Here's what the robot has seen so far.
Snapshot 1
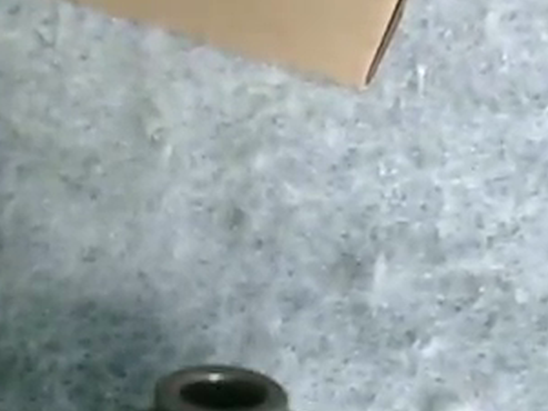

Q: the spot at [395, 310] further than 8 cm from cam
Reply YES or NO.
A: YES
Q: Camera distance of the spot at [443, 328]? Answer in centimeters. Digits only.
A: 17.5
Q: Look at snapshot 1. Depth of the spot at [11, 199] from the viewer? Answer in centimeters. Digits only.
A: 17.7
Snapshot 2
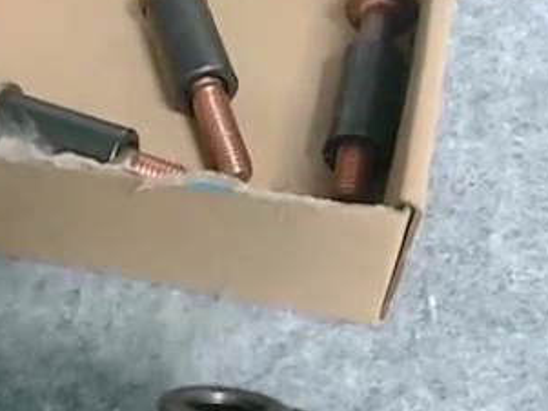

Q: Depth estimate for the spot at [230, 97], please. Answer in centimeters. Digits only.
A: 23.0
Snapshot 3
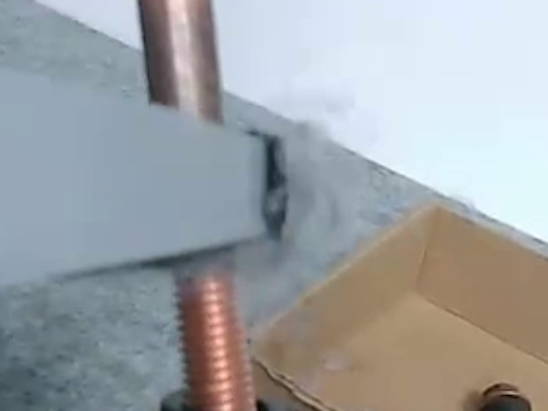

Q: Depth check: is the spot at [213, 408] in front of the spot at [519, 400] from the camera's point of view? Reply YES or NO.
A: YES
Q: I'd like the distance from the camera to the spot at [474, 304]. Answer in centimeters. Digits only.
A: 38.2
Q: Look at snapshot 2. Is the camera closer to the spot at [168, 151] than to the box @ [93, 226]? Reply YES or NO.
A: NO
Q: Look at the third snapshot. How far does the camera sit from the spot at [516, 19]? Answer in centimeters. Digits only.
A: 45.9
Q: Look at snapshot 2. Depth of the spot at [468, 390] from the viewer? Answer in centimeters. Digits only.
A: 19.1
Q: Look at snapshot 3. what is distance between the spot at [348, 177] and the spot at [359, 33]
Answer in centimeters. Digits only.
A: 8.9
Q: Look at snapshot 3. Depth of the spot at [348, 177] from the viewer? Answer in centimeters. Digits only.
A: 50.2
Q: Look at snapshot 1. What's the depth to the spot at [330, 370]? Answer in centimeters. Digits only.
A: 16.8
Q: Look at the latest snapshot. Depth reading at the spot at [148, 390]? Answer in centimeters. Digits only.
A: 30.3
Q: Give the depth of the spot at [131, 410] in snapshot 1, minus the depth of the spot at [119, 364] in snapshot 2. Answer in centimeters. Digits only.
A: -3.3
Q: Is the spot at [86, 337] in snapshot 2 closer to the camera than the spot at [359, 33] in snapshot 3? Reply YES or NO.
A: YES
